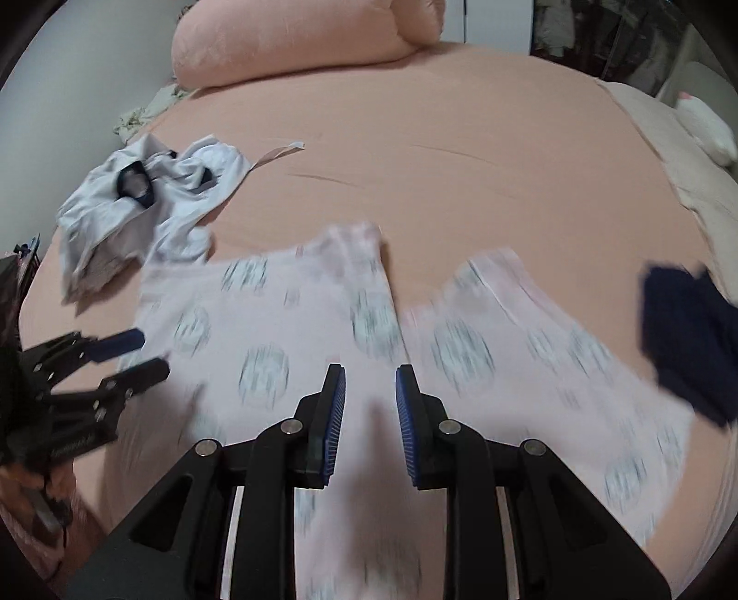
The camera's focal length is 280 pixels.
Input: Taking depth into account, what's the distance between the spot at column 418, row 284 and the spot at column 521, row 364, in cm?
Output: 9.1
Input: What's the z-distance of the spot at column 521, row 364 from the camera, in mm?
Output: 161
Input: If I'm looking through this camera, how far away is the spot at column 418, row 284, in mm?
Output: 199
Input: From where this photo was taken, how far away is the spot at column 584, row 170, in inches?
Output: 9.8
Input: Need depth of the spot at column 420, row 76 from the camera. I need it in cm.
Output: 42.0
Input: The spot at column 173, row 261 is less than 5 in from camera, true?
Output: No
